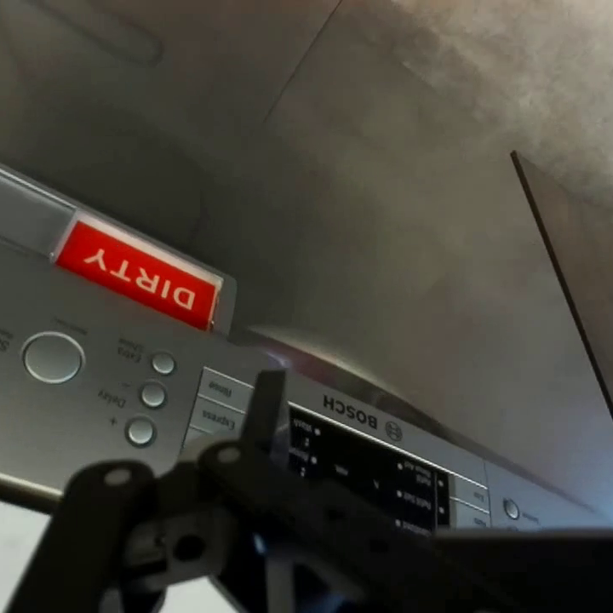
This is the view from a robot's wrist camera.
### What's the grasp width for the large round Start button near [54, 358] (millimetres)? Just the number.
22

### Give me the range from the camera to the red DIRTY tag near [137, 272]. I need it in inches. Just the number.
12.1

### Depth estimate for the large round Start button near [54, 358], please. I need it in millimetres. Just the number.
248

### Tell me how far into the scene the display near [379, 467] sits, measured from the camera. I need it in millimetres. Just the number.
315

